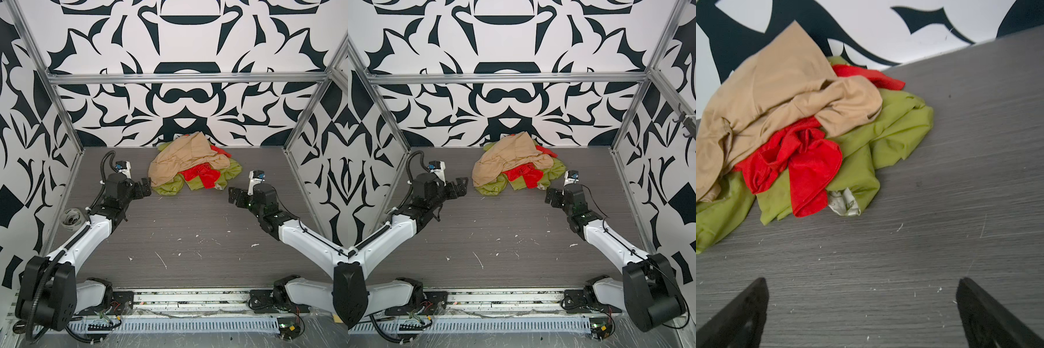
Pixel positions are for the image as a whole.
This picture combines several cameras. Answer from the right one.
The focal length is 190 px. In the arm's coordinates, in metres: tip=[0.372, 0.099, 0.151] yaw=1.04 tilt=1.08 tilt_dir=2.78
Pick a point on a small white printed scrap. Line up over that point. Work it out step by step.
Small white printed scrap: at (843, 204)
Where the gripper would land: (902, 300)
Gap right in the image ≈ -0.064 m
Gap up in the image ≈ 0.101 m
Image right, in the arm's axes = (cos(yaw), sin(yaw)) = (cos(1.04), sin(1.04)) = (0.506, 0.862)
Image up, in the arm's axes = (-sin(yaw), cos(yaw)) = (-0.862, 0.506)
Move = gap right × image right + gap up × image up = -0.064 × (0.506, 0.862) + 0.101 × (-0.862, 0.506) = (-0.119, -0.004) m
New position = tip + move = (0.372, 0.099) + (-0.119, -0.004) = (0.253, 0.095) m
Distance to move = √((-0.119)² + (-0.004)²) = 0.119 m
Lined up before the move (within 0.02 m)? 0.119 ≥ 0.02, so no
